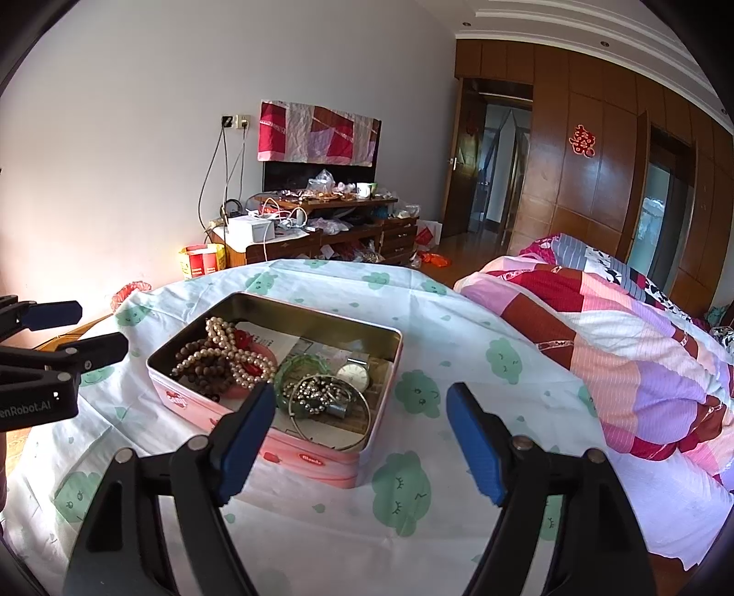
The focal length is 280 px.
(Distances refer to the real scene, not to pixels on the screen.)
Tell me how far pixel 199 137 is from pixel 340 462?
1595mm

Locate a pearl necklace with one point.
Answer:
(230,353)

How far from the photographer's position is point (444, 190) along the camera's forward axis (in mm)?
2933

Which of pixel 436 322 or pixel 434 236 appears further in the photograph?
pixel 434 236

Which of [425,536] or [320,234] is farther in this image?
[320,234]

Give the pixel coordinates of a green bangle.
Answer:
[301, 365]

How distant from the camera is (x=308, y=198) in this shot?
4.650 feet

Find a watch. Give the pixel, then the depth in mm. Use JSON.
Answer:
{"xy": [354, 375], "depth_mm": 243}

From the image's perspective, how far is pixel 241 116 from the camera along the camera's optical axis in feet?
3.87

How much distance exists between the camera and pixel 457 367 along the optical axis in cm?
28.8

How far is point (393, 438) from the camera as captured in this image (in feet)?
0.69

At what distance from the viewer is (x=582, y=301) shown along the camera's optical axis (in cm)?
56.2

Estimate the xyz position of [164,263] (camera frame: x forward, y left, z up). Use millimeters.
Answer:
(1262, 1063, 269)

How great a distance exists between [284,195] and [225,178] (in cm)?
36.3

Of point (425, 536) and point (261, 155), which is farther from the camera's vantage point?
point (261, 155)

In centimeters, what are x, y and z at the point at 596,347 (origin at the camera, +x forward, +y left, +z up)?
(41.9, -48.7, -7.1)

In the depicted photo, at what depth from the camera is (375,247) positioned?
1.89 m

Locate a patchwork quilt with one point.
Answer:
(620, 349)

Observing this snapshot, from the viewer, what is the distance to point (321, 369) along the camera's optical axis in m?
0.26

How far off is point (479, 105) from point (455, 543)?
4004mm

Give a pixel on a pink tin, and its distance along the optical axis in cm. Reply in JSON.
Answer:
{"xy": [294, 452], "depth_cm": 15.9}

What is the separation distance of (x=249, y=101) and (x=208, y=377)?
5.337 ft
